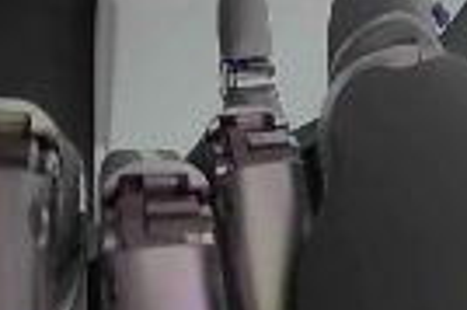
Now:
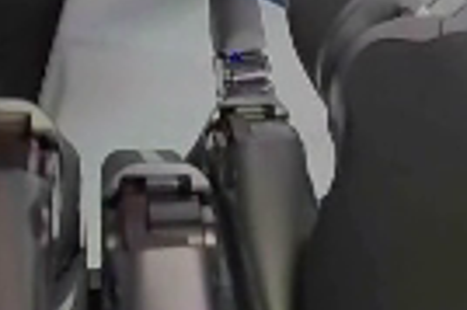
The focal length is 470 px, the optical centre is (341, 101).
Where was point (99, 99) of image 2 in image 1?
[141, 17]
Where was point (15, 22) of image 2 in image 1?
out of view
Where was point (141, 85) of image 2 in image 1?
out of view
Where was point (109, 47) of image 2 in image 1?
out of view
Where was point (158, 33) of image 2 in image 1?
out of view
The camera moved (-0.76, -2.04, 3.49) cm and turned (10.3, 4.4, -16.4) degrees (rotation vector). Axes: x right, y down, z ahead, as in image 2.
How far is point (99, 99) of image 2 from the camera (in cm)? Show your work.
In image 1: (141, 17)
Lens distortion: too large to triangulate
Depth by eye ≈ 15.9 cm
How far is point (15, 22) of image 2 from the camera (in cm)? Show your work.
In image 1: out of view, so can't triangulate
Depth by eye ≈ 12.2 cm
